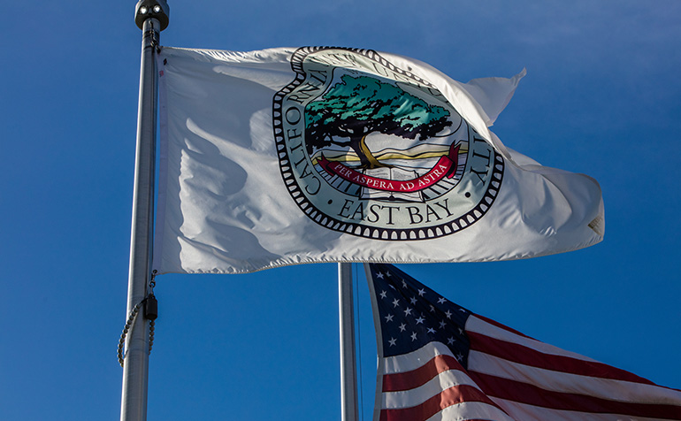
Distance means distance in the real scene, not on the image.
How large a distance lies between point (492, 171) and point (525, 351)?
3.13 m

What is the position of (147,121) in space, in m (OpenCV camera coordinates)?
(-1.89, -0.87, 8.23)

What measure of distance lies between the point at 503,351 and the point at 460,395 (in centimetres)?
148

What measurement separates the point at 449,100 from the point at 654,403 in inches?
212

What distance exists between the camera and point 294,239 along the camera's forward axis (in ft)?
28.0

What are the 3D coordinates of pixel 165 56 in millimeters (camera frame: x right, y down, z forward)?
(-1922, -1698, 9234)

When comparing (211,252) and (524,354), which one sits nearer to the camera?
(211,252)

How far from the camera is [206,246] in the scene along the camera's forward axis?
816cm

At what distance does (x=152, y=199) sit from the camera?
7.75 metres

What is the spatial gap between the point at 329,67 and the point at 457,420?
440cm

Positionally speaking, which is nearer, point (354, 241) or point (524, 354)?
point (354, 241)

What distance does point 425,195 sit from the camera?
925cm

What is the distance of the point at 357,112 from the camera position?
9.70 meters

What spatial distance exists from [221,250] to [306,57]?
2.68 m

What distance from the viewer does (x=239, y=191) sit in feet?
28.7

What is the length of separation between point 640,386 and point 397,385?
3.45m

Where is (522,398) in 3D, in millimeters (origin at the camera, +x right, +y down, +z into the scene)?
(2404, 2486, 11102)

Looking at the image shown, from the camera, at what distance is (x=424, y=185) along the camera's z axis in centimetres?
931

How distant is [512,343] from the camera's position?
37.7 feet

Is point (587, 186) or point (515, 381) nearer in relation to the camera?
point (587, 186)

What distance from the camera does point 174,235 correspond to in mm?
8188
